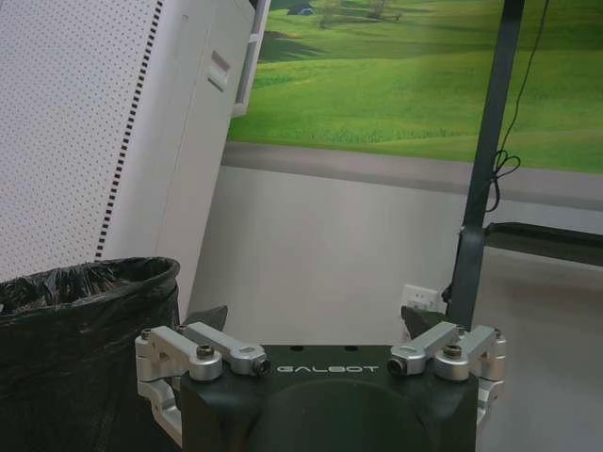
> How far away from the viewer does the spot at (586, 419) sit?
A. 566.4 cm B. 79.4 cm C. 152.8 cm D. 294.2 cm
B
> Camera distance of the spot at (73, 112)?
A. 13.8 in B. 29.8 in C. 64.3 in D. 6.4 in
B
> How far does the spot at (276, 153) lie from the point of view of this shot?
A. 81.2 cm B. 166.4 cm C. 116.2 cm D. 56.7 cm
C
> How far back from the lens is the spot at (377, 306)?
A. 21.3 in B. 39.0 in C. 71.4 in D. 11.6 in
B
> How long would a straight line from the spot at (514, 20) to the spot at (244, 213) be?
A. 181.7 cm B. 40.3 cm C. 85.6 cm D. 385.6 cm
C
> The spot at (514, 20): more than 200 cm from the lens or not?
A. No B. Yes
A
